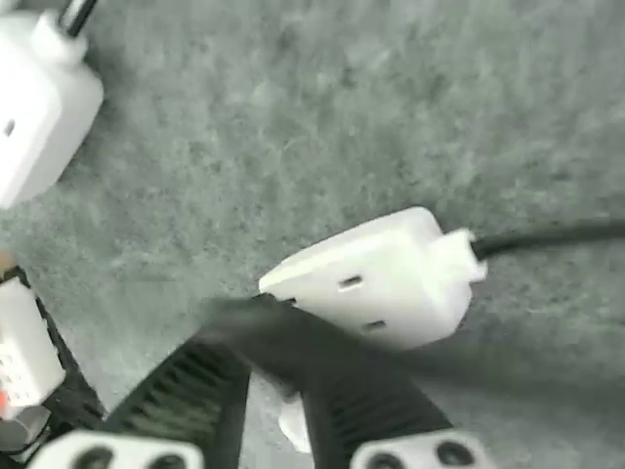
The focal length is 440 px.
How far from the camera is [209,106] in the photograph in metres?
0.109

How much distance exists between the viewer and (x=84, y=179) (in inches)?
5.26

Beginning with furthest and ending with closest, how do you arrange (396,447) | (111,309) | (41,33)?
(111,309)
(41,33)
(396,447)

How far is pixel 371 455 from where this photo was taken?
7.5cm

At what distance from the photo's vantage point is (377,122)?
98 millimetres

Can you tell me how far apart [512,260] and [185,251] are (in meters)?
0.091

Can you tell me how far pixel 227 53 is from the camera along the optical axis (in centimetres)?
10.1

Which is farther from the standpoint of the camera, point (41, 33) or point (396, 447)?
point (41, 33)

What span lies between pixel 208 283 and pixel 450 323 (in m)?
0.076

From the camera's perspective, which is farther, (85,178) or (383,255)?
(85,178)

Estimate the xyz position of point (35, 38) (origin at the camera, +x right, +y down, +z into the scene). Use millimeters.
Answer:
(-66, -45, 100)

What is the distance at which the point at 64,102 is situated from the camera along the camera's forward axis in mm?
107

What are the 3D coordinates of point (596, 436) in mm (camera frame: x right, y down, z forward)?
(74, 54, 118)

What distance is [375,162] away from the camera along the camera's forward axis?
102mm

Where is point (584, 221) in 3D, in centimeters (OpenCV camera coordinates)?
(5.5, -0.3, 9.3)

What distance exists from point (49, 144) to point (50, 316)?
0.288 ft

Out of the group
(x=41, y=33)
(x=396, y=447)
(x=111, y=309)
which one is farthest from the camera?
(x=111, y=309)

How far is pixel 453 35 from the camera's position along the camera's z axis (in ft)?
0.280

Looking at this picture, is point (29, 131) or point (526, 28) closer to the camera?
point (526, 28)

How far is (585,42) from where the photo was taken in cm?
7.9

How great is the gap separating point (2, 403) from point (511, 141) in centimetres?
22.8

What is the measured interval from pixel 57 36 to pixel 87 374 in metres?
0.137

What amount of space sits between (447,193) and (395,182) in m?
0.012
